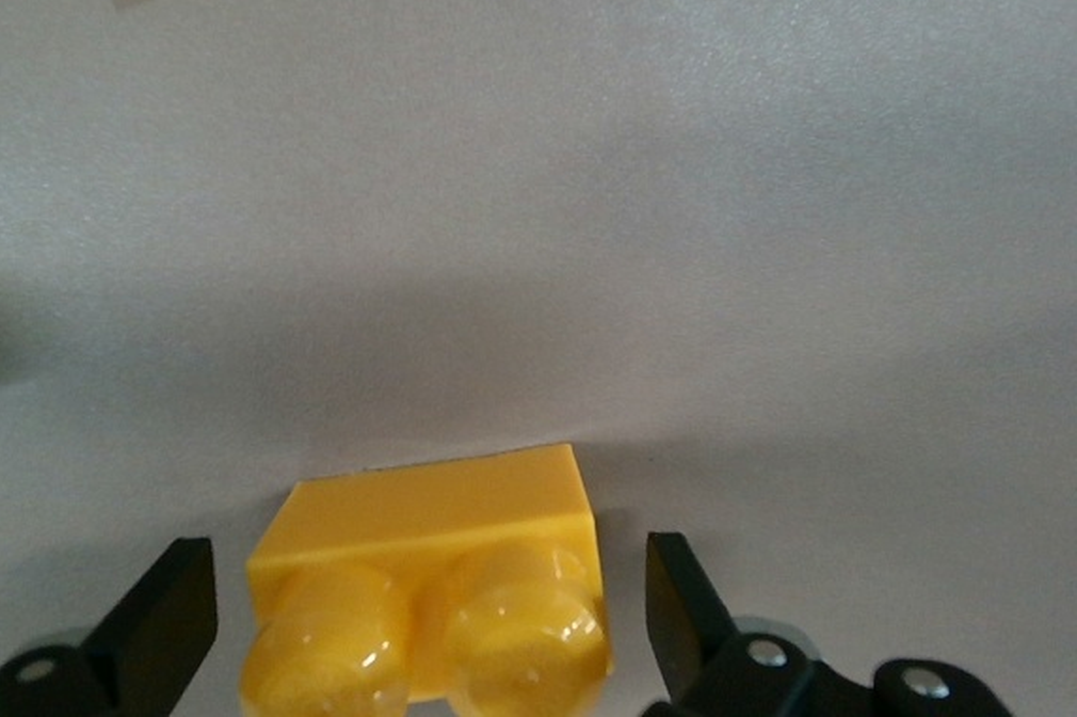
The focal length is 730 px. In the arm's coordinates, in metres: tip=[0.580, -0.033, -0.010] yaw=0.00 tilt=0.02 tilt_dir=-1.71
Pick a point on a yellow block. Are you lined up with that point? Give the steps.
Yellow block: pixel (418, 584)
Where the gripper would land: (434, 549)
Error right in the image ≈ 0.000 m
Error up in the image ≈ 0.011 m (measured parallel to the ground, though from here the point appears below the landing spot)
Image right, in the arm's axes = (cos(yaw), sin(yaw)) = (cos(0.00), sin(0.00)) = (1.000, 0.000)
Image up, in the arm's axes = (-sin(yaw), cos(yaw)) = (0.000, 1.000)
Move = error right × image right + error up × image up = 0.000 × (1.000, 0.000) + 0.011 × (0.000, 1.000) = (0.000, 0.011) m
Target = tip + move = (0.580, -0.033) + (0.000, 0.011) = (0.580, -0.022) m
Length of the move = √(0.000² + 0.011²) = 0.011 m
Lined up (within 0.02 m)? 0.011 < 0.02, so yes
